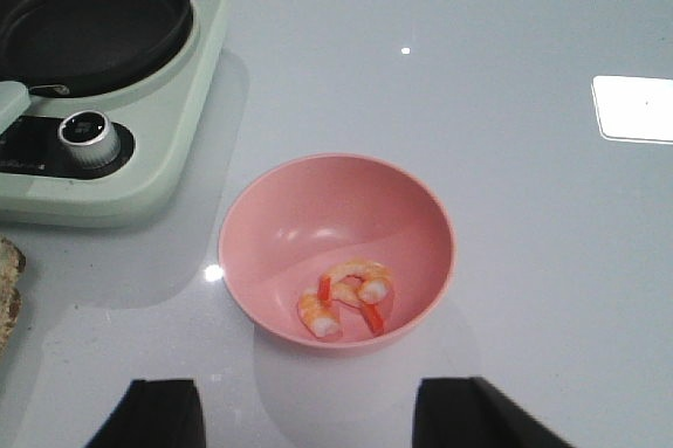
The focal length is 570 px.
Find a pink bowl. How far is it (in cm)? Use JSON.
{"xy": [320, 211], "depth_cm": 37.3}
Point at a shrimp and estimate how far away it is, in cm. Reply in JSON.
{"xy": [315, 312], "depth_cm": 35.2}
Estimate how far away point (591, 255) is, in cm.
38.3
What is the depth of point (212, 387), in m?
0.344
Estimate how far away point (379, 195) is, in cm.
36.4
